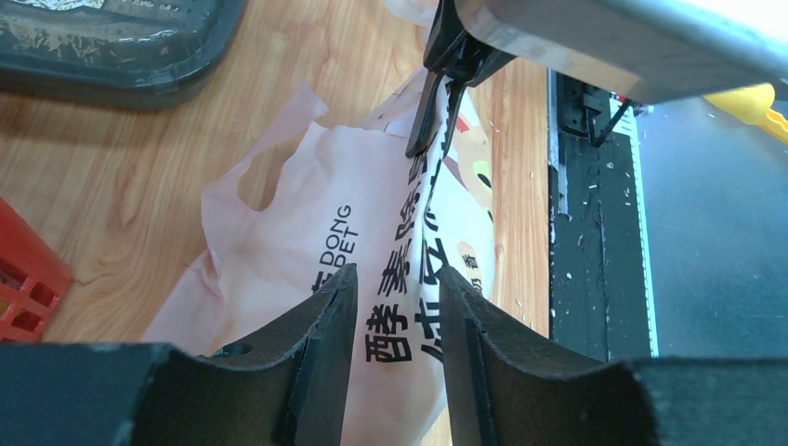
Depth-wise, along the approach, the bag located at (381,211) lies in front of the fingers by 4.8 cm.
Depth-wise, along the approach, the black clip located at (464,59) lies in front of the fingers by 9.6 cm.
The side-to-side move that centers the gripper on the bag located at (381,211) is 0.8 cm to the left.
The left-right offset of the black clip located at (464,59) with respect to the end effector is 3.0 cm to the right.
